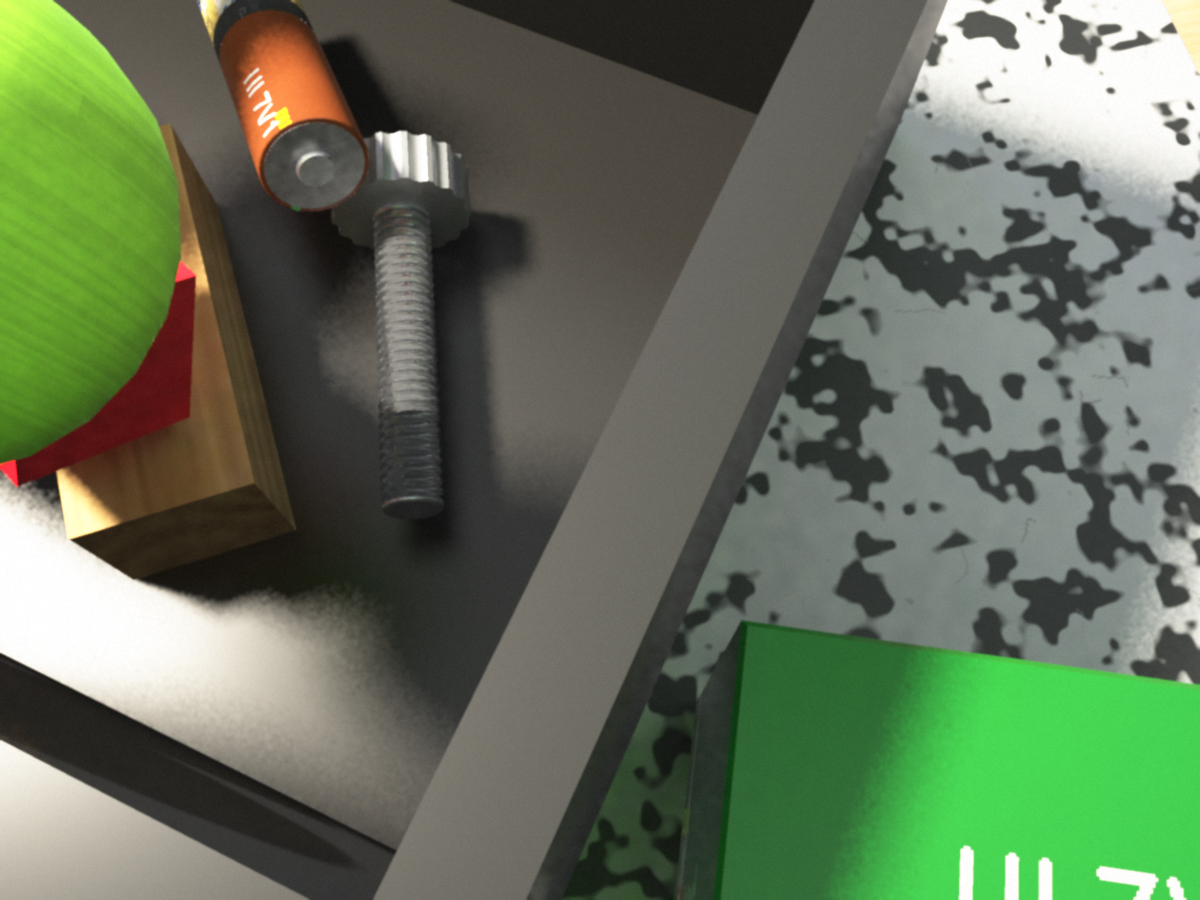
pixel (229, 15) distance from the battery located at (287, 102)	37 millimeters
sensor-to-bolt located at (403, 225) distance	228 millimeters
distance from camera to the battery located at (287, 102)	208 millimeters
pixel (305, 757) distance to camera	210 millimeters
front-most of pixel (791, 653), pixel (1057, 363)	Pixel (791, 653)
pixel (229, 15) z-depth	230 millimeters
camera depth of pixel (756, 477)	233 millimeters
